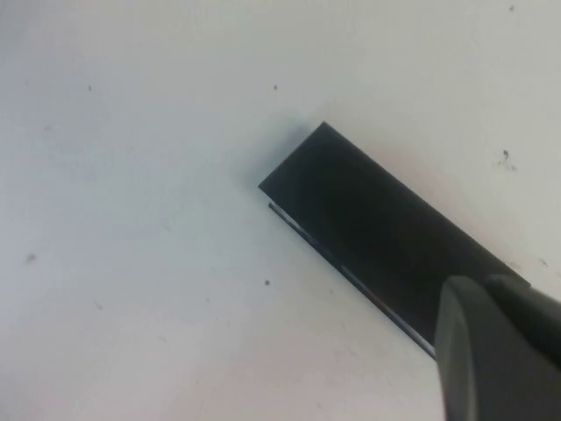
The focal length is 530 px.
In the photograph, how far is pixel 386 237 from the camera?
36.3 centimetres

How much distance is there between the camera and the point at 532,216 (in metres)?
0.38

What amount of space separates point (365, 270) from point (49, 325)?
25.2 centimetres

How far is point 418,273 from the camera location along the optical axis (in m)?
0.35

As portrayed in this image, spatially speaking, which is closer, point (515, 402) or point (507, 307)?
point (515, 402)

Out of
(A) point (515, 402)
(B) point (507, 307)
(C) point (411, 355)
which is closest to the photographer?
(A) point (515, 402)

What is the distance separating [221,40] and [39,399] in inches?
13.25

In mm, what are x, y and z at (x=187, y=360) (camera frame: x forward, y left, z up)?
(389, 67, -101)

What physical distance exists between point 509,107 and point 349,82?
5.03 inches

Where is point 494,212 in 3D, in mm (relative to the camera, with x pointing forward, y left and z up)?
(390, -157, 7)

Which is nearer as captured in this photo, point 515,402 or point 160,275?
point 515,402

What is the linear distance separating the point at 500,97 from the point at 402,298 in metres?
0.19

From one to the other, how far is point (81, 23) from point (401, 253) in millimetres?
397

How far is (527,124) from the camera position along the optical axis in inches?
16.12

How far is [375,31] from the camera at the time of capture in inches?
18.26

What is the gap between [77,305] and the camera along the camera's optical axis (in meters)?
0.42

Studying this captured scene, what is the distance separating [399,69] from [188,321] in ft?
0.88

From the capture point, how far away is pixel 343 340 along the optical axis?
1.219 ft

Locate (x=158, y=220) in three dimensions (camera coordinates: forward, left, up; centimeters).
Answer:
(43.8, 9.9, 0.1)

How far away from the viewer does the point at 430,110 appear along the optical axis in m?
0.43

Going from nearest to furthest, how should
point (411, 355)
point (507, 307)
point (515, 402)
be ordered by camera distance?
point (515, 402)
point (507, 307)
point (411, 355)

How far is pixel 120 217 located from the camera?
17.59 inches

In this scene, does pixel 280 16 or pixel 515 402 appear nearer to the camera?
pixel 515 402
